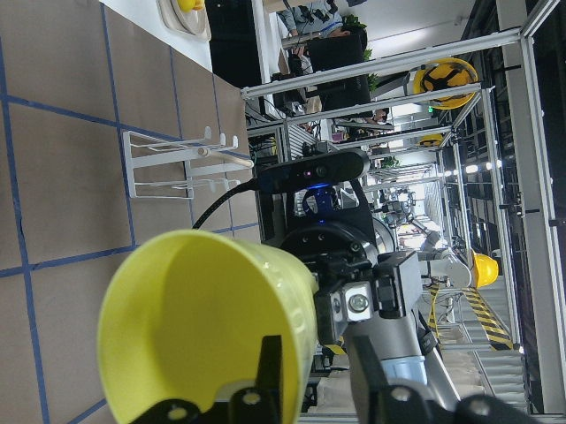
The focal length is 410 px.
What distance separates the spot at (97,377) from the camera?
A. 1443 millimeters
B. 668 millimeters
B
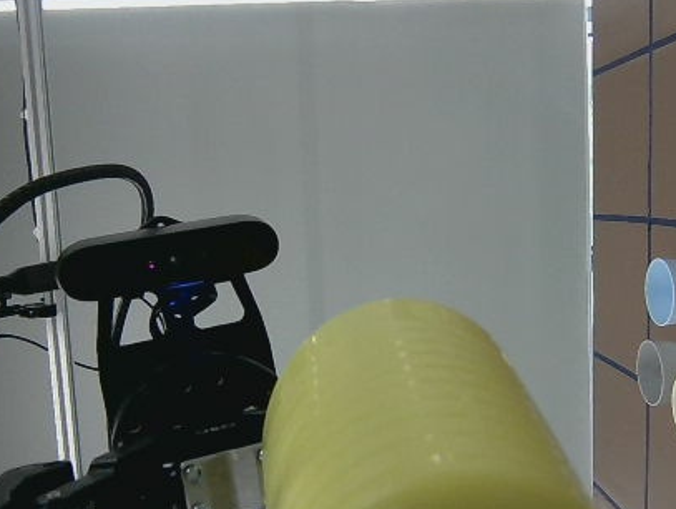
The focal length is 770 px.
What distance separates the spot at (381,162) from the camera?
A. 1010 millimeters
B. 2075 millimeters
B
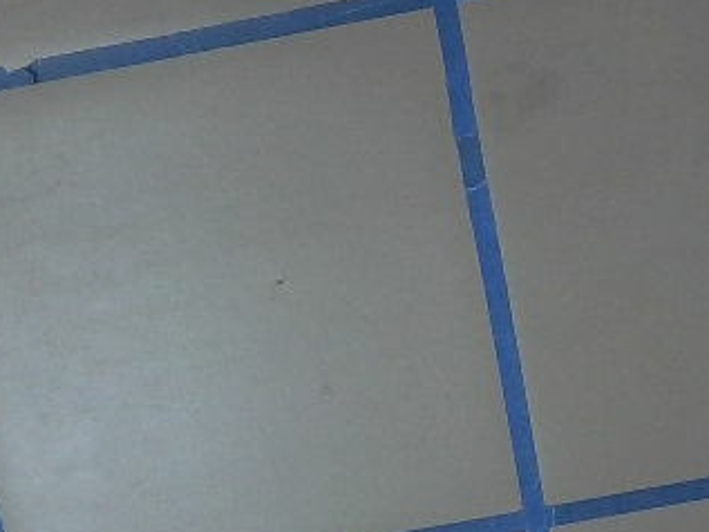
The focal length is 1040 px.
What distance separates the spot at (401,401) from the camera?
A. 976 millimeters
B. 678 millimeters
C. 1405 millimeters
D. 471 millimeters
D
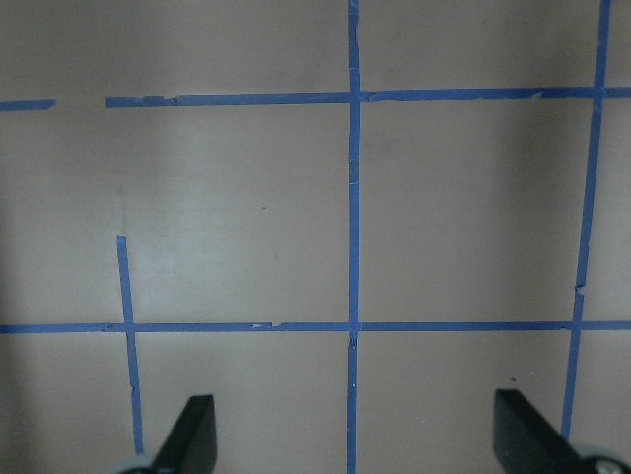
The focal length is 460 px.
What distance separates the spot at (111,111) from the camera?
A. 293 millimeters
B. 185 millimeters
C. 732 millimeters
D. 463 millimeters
D
